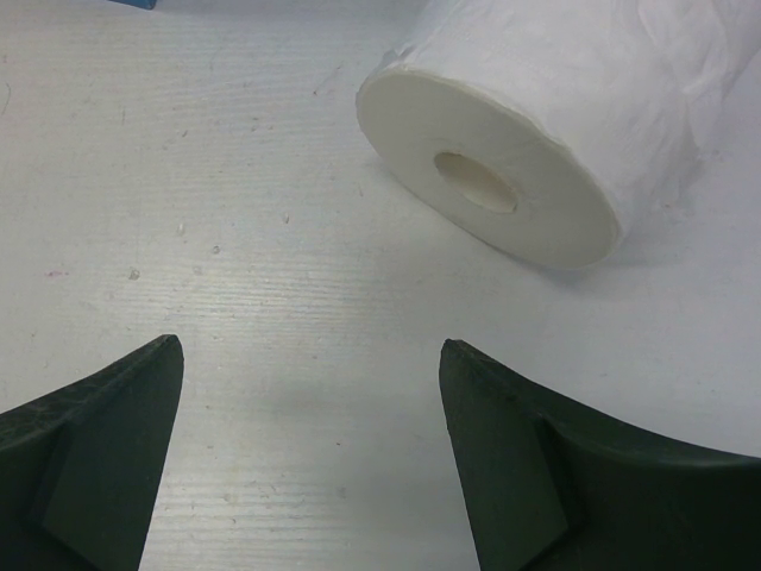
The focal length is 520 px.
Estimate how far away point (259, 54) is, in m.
0.271
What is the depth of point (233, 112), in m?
0.267
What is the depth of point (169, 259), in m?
0.257
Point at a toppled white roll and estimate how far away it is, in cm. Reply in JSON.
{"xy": [542, 101], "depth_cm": 14.3}
